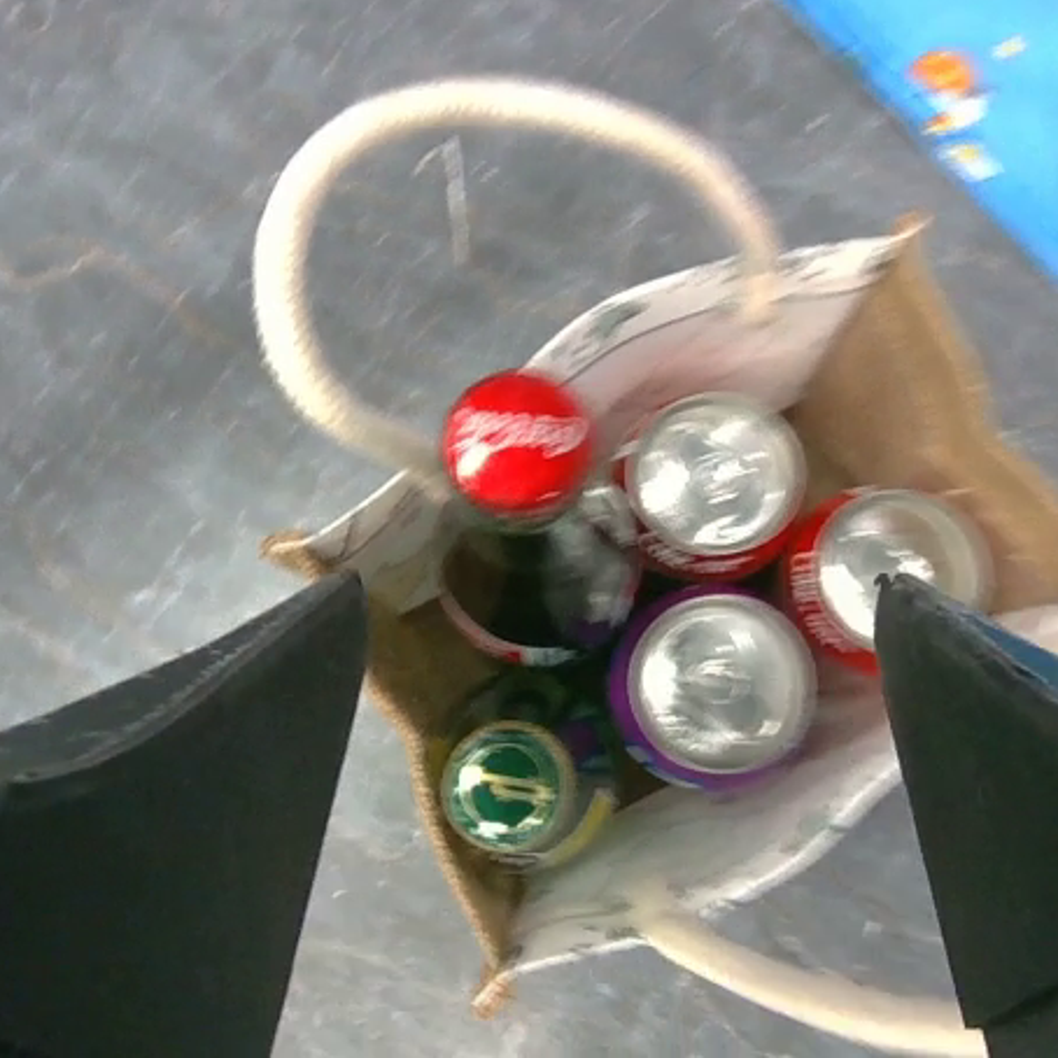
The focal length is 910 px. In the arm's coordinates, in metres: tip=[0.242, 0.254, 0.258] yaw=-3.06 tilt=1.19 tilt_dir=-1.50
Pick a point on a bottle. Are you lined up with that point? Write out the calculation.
Bottle: pixel (539, 581)
Where the gripper would land if lowered straight down: (599, 692)
Gap right in the picture ≈ -0.017 m
Gap up in the picture ≈ 0.022 m
Picture right, in the arm's axes = (cos(yaw), sin(yaw)) = (cos(-3.06), sin(-3.06)) = (-0.997, -0.082)
Picture up, in the arm's axes = (-sin(yaw), cos(yaw)) = (0.082, -0.997)
Move = gap right × picture right + gap up × picture up = -0.017 × (-0.997, -0.082) + 0.022 × (0.082, -0.997) = (0.019, -0.021) m
New position = tip + move = (0.242, 0.254) + (0.019, -0.021) = (0.261, 0.233) m
Length of the move = √(0.019² + (-0.021)²) = 0.028 m
Lined up (within 0.02 m)? 0.028 ≥ 0.02, so no
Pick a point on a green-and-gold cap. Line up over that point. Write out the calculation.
Green-and-gold cap: pixel (506, 779)
Where the gripper would land if lowered straight down: (599, 692)
Gap right in the picture ≈ -0.022 m
Gap up in the picture ≈ -0.027 m
Picture right, in the arm's axes = (cos(yaw), sin(yaw)) = (cos(-3.06), sin(-3.06)) = (-0.997, -0.082)
Picture up, in the arm's axes = (-sin(yaw), cos(yaw)) = (0.082, -0.997)
Move = gap right × picture right + gap up × picture up = -0.022 × (-0.997, -0.082) + (-0.027) × (0.082, -0.997) = (0.020, 0.029) m
New position = tip + move = (0.242, 0.254) + (0.020, 0.029) = (0.262, 0.283) m
Length of the move = √(0.020² + 0.029²) = 0.035 m
Lined up before the move (within 0.02 m)? 0.035 ≥ 0.02, so no
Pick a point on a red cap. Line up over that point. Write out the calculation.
Red cap: pixel (518, 434)
Where the gripper would land if lowered straight down: (599, 692)
Gap right in the picture ≈ -0.017 m
Gap up in the picture ≈ 0.028 m
Picture right, in the arm's axes = (cos(yaw), sin(yaw)) = (cos(-3.06), sin(-3.06)) = (-0.997, -0.082)
Picture up, in the arm's axes = (-sin(yaw), cos(yaw)) = (0.082, -0.997)
Move = gap right × picture right + gap up × picture up = -0.017 × (-0.997, -0.082) + 0.028 × (0.082, -0.997) = (0.019, -0.027) m
New position = tip + move = (0.242, 0.254) + (0.019, -0.027) = (0.261, 0.227) m
Length of the move = √(0.019² + (-0.027)²) = 0.033 m
Lined up before the move (within 0.02 m)? 0.033 ≥ 0.02, so no
